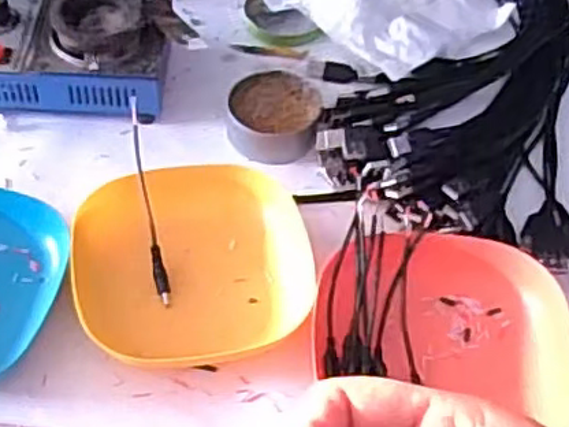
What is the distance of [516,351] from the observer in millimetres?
471

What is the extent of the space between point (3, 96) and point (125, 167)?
0.107 meters

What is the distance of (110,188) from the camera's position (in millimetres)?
495

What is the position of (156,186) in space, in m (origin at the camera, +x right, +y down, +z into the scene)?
(-0.083, -0.016, 0.507)

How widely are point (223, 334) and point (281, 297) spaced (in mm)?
42

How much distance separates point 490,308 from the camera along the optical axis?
0.490 m

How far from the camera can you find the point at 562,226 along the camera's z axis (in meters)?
0.532

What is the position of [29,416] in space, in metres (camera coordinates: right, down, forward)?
(-0.145, 0.115, 0.426)

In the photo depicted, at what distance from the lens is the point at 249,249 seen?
1.672ft

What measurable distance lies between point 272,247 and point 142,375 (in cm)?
11.7

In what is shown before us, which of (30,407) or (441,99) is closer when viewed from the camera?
(30,407)

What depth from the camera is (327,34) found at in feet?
2.055

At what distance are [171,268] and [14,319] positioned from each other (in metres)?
0.102

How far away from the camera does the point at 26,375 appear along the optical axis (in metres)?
0.441

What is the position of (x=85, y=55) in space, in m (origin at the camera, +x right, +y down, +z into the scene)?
(-0.141, -0.109, 0.558)

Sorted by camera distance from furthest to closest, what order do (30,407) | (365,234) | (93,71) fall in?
(93,71), (365,234), (30,407)

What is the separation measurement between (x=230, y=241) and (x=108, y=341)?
0.107 m

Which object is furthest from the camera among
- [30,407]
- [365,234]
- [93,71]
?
[93,71]

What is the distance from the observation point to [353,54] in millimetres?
606

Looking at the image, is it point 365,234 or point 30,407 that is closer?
point 30,407

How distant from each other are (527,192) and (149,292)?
25.5 cm

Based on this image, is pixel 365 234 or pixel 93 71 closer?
pixel 365 234

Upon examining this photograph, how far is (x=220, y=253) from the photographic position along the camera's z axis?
0.505 m
